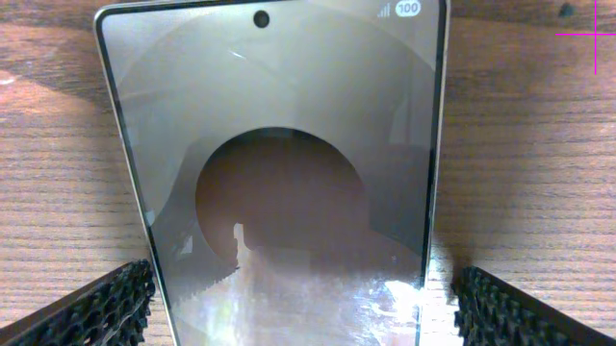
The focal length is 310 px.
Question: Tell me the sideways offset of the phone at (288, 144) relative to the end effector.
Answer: Left 0.5 cm.

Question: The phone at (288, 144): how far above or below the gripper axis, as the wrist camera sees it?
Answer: Up 4.5 cm.

